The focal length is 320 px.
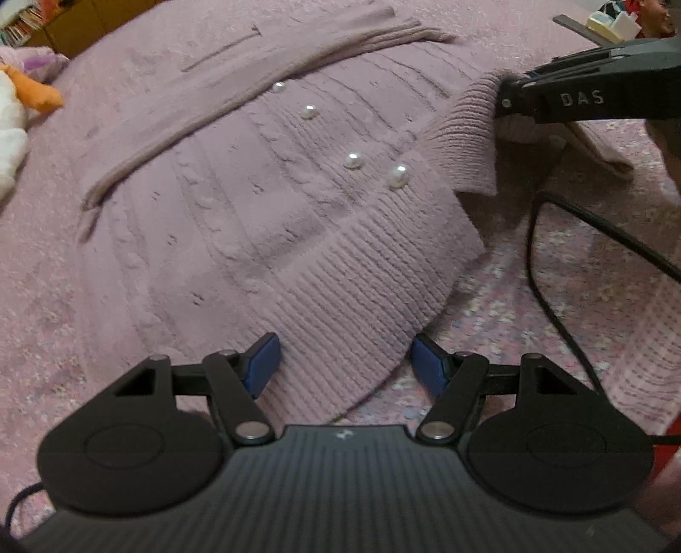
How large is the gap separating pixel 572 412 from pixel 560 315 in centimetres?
10.1

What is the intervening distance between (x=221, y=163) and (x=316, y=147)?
0.072m

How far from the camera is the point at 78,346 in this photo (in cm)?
15.5

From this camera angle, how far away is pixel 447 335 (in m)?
0.152

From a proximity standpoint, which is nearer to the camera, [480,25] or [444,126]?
[444,126]

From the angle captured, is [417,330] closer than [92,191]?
Yes

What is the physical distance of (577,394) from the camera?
6.1cm

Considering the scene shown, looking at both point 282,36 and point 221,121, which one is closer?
point 221,121

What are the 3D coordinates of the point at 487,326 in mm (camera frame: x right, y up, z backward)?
(73, -33, -149)

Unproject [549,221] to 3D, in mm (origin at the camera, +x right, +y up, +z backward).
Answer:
(125, 26, -164)

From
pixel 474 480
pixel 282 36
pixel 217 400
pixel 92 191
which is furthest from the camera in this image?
pixel 282 36

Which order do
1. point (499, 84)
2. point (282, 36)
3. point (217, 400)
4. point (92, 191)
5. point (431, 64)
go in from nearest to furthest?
1. point (217, 400)
2. point (499, 84)
3. point (92, 191)
4. point (431, 64)
5. point (282, 36)

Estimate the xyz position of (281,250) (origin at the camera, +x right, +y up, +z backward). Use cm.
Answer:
(-3.6, 0.7, -17.9)

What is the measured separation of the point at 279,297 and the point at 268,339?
0.115ft

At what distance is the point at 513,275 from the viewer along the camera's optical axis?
0.158 metres

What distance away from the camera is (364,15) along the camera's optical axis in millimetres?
305

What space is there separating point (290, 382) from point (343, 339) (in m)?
0.032

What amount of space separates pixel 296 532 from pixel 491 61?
385 millimetres

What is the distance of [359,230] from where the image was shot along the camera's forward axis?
151mm

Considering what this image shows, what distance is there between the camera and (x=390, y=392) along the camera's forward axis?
0.140 meters

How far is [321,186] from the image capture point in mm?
198

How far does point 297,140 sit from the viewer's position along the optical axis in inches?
8.65

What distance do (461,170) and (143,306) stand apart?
0.200 metres
